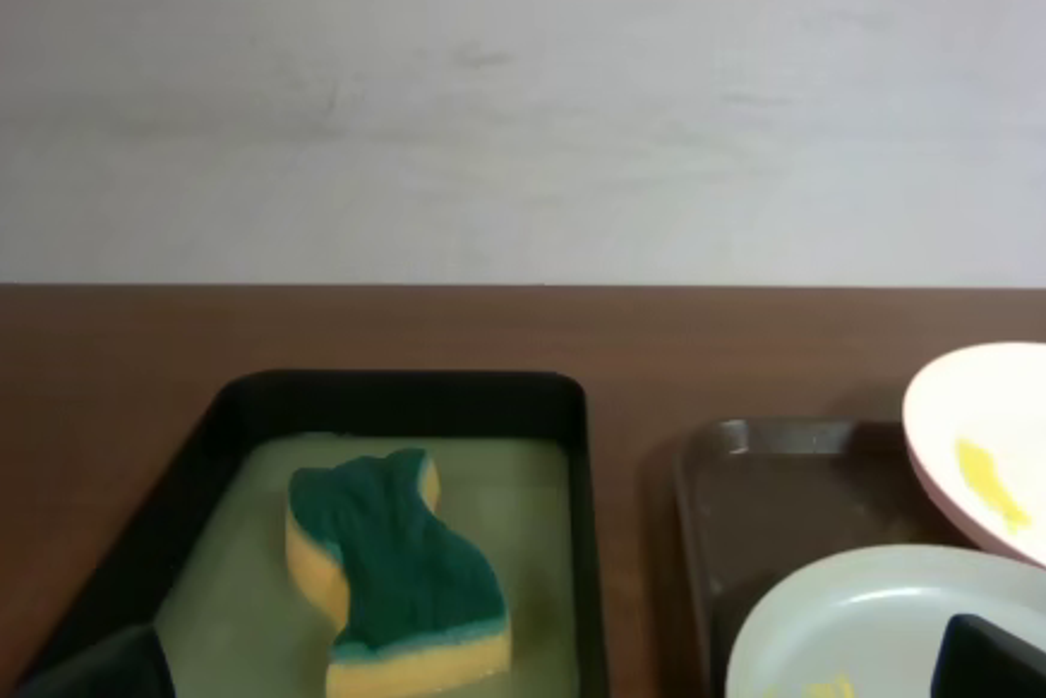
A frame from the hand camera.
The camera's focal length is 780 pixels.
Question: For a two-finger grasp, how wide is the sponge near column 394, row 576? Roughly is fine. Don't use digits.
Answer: seven centimetres

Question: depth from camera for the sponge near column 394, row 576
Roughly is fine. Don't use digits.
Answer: thirty centimetres

